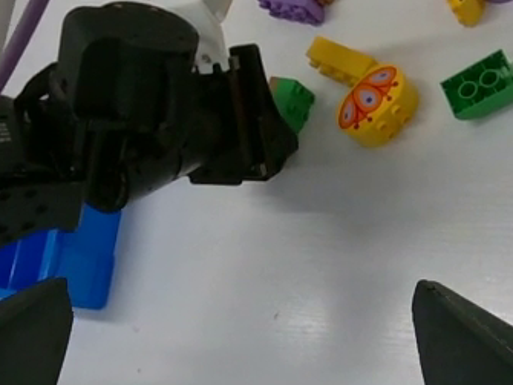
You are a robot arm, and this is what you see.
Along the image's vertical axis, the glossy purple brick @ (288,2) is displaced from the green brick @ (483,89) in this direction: up.
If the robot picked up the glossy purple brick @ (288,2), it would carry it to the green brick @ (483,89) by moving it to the right in the frame.
